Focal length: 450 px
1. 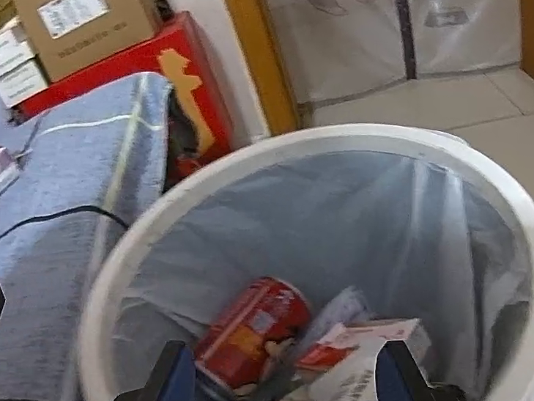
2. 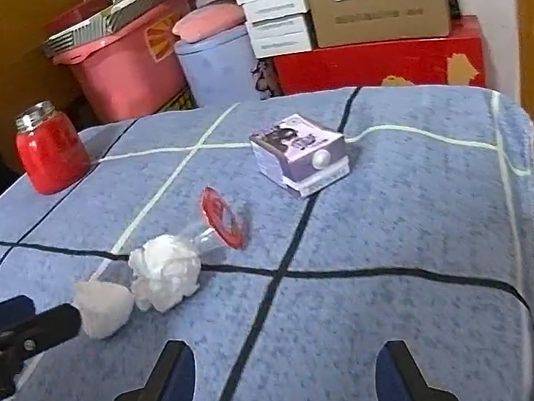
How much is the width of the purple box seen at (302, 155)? 8.1 centimetres
